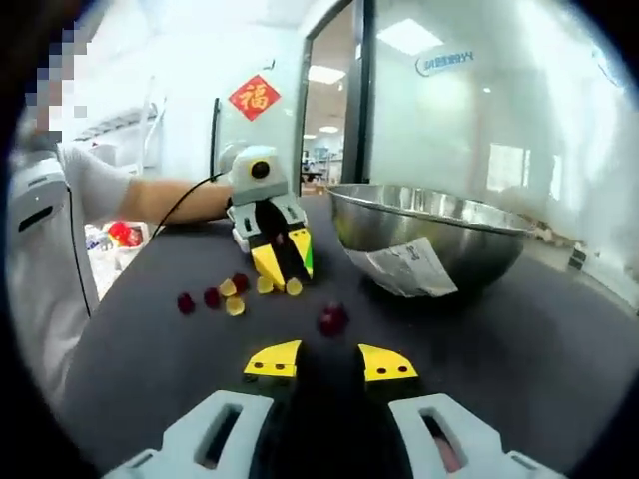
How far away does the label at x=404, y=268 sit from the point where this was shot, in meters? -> 0.123 m
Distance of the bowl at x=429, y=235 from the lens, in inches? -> 4.1 in
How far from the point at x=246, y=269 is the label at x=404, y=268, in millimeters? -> 161 mm
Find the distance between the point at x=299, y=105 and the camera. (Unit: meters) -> 1.523 m
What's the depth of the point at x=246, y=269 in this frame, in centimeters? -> 21.2 cm
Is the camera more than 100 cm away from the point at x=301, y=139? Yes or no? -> yes
